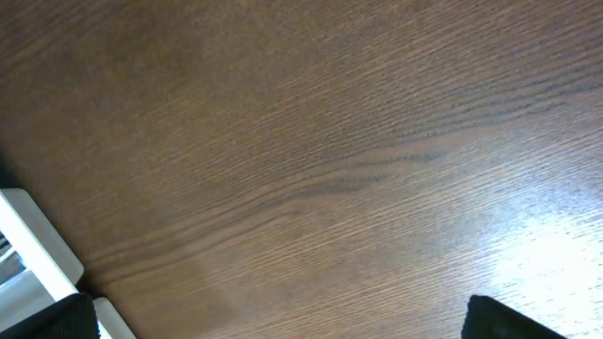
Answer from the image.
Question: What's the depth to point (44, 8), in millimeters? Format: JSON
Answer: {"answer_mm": 246}

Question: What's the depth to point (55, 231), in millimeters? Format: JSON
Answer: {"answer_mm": 277}

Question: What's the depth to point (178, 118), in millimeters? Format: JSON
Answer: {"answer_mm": 257}

